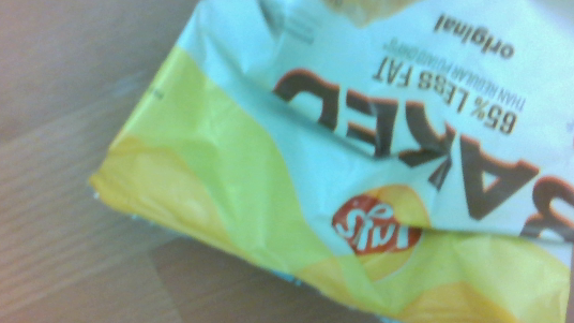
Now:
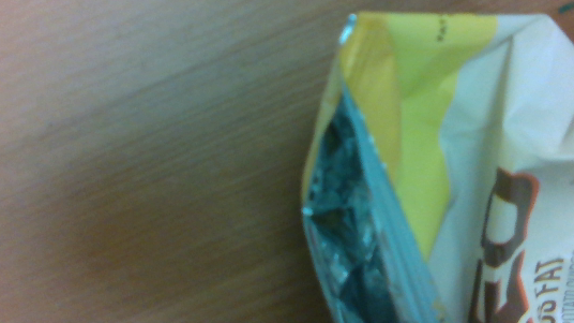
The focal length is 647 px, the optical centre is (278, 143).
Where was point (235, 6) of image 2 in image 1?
out of view
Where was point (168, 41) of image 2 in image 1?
out of view
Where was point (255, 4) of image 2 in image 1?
out of view
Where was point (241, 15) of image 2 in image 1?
out of view
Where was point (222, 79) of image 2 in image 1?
out of view
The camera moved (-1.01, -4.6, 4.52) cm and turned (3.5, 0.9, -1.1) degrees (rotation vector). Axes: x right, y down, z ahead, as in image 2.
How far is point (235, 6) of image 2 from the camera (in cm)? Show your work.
Same point in image 1: out of view, so can't triangulate
Estimated depth ≈ 10.9 cm
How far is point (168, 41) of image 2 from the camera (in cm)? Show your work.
Same point in image 1: out of view, so can't triangulate
Estimated depth ≈ 10.9 cm
